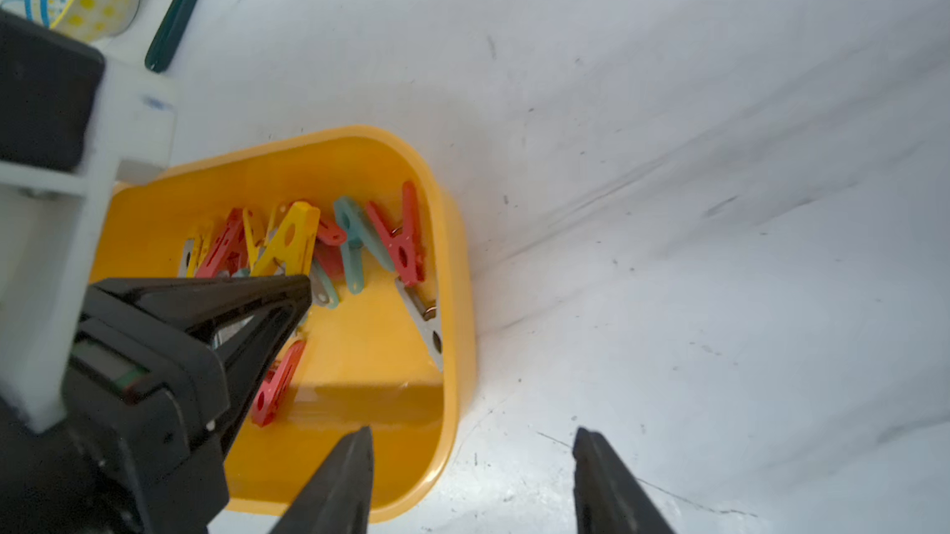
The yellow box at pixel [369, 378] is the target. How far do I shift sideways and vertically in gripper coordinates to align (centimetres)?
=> 6.6 cm left, 10.8 cm down.
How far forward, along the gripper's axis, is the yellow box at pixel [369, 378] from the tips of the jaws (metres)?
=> Approximately 0.124 m.
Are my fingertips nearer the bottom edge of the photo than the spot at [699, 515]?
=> No.
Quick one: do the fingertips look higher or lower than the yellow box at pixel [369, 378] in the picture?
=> Lower.
